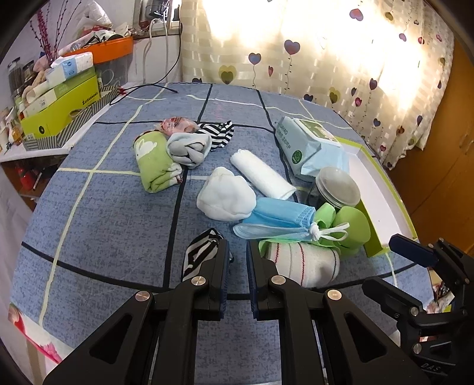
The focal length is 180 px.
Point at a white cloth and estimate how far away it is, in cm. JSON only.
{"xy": [255, 170], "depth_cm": 25.9}
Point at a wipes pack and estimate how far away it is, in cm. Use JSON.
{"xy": [310, 147], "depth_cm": 26.3}
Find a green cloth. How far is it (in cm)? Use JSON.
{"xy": [160, 173], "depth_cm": 21.7}
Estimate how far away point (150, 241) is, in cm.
18.6
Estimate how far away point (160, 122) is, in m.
0.341
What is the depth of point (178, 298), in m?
0.066
